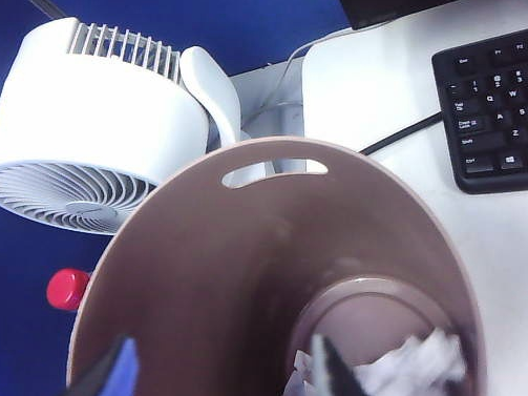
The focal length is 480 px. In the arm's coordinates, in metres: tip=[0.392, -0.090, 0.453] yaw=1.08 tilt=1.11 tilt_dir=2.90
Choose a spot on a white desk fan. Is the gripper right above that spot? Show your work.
White desk fan: pixel (82, 139)
Spot straight below the gripper: below the image
Error right in the image ~ -0.223 m
Error up in the image ~ 0.186 m
Image right, in the arm's axes = (cos(yaw), sin(yaw)) = (cos(1.08), sin(1.08)) = (0.471, 0.882)
Image up, in the arm's axes = (-sin(yaw), cos(yaw)) = (-0.882, 0.471)
Move = error right * image right + error up * image up = -0.223 * (0.471, 0.882) + 0.186 * (-0.882, 0.471) = (-0.269, -0.109) m
Goal = tip + move = (0.392, -0.090) + (-0.269, -0.109) = (0.123, -0.199) m
Distance to move = sqrt((-0.269)**2 + (-0.109)**2) = 0.290 m
Lined up (within 0.02 m)? 0.290 >= 0.02, so no
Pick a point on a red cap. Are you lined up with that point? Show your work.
Red cap: pixel (68, 289)
Spot straight below the gripper: below the image
Error right in the image ~ -0.264 m
Error up in the image ~ 0.085 m
Image right, in the arm's axes = (cos(yaw), sin(yaw)) = (cos(1.08), sin(1.08)) = (0.471, 0.882)
Image up, in the arm's axes = (-sin(yaw), cos(yaw)) = (-0.882, 0.471)
Move = error right * image right + error up * image up = -0.264 * (0.471, 0.882) + 0.085 * (-0.882, 0.471) = (-0.199, -0.193) m
Goal = tip + move = (0.392, -0.090) + (-0.199, -0.193) = (0.193, -0.283) m
Distance to move = sqrt((-0.199)**2 + (-0.193)**2) = 0.277 m
Lined up (within 0.02 m)? 0.277 >= 0.02, so no
